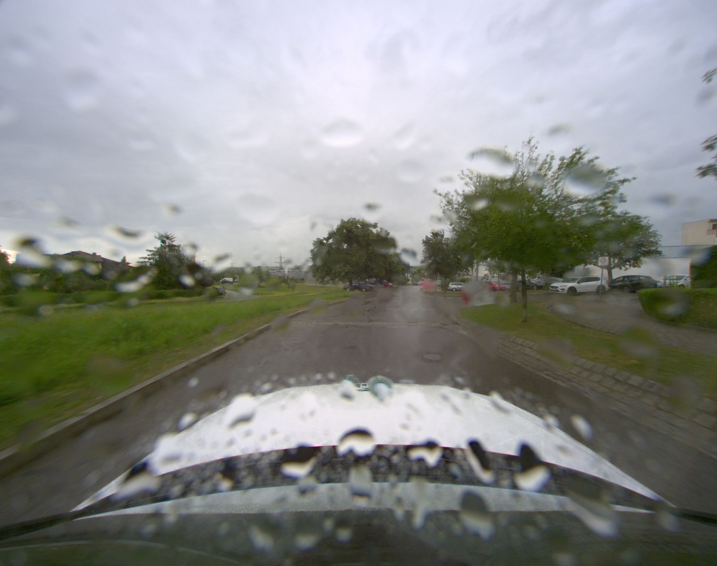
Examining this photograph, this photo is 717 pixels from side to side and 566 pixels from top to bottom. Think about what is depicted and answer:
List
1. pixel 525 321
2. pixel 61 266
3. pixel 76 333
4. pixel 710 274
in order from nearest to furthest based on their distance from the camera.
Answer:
1. pixel 76 333
2. pixel 525 321
3. pixel 710 274
4. pixel 61 266

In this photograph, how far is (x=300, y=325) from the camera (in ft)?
30.5

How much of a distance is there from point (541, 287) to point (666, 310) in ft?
82.7

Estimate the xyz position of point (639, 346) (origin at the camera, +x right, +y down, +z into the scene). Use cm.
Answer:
(540, 125, 525)

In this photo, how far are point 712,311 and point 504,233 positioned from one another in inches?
249

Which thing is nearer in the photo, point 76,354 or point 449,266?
point 76,354

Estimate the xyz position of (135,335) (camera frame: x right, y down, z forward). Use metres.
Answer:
(-5.03, 1.17, 5.91)

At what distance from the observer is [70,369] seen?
13.2 feet

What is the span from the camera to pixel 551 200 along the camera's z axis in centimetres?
668

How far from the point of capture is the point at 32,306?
39811mm

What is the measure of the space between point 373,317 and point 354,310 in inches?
112

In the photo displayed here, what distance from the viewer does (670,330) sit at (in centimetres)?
750

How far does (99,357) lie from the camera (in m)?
4.65

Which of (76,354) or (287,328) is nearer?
(76,354)

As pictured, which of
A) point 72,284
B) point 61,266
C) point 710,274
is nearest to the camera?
point 710,274

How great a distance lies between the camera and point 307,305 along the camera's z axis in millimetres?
15950

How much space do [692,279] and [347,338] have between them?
19480 mm

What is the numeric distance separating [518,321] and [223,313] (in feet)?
34.3

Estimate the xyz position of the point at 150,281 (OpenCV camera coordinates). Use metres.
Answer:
(-41.31, 0.00, 52.00)

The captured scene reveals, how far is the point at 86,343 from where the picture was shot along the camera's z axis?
5450 mm

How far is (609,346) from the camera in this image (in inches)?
204

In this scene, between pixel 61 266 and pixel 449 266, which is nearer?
pixel 449 266

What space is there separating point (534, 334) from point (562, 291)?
21.3 metres
